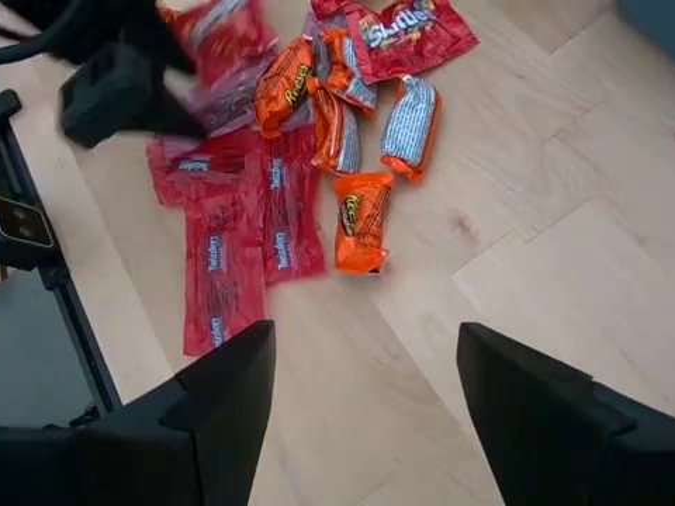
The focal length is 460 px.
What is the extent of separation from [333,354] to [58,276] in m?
0.234

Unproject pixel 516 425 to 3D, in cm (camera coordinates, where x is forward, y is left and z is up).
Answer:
(8.0, -3.1, -3.0)

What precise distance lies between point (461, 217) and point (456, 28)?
13.7 cm

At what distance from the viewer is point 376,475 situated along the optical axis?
26.0cm

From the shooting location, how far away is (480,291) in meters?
0.271

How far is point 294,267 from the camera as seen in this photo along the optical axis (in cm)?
29.8

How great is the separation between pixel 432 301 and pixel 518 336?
0.168ft

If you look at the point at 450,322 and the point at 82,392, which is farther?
the point at 82,392

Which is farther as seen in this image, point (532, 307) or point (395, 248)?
point (395, 248)

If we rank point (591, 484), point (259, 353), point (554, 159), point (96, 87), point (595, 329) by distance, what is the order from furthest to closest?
point (554, 159)
point (595, 329)
point (96, 87)
point (259, 353)
point (591, 484)

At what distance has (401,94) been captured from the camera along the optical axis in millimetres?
296

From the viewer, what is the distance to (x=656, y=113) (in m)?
0.272

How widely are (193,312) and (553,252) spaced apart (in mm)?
232

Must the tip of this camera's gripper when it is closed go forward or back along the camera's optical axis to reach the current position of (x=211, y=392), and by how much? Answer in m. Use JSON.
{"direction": "back", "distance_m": 0.042}

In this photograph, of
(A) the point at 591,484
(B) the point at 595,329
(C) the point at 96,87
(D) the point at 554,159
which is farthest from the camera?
(D) the point at 554,159

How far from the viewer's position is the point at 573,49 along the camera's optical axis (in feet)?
0.968

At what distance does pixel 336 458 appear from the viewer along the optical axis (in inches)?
10.53

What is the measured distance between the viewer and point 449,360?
265 millimetres

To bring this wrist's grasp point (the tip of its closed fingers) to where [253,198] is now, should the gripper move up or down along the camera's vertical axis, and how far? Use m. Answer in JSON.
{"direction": "up", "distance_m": 0.057}

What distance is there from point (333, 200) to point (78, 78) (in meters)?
0.163

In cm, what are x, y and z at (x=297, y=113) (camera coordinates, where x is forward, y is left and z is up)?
(32.5, 2.9, 10.0)

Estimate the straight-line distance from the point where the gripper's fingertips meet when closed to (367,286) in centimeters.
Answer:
18.0

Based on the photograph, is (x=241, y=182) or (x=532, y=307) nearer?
(x=532, y=307)

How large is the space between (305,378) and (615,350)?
0.175 meters

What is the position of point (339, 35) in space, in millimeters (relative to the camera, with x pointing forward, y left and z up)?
(320, -1, 153)

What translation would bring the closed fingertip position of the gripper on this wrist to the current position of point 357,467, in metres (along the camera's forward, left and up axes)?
(0.154, -0.004, -0.106)

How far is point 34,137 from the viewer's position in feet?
1.329
